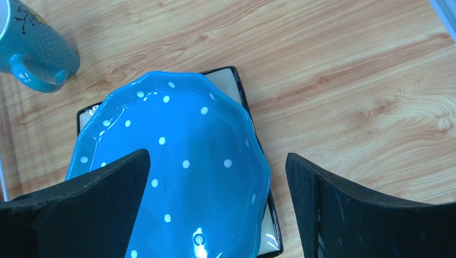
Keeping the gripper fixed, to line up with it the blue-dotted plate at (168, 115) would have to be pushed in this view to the right.
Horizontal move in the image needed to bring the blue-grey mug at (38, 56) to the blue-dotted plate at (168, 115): right.
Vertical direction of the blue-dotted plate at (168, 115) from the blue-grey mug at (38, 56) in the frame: down
